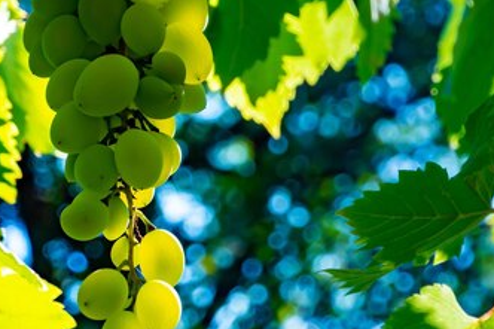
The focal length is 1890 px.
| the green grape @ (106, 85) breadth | 2.0 cm. |
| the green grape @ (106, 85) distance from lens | 56.2 cm. |
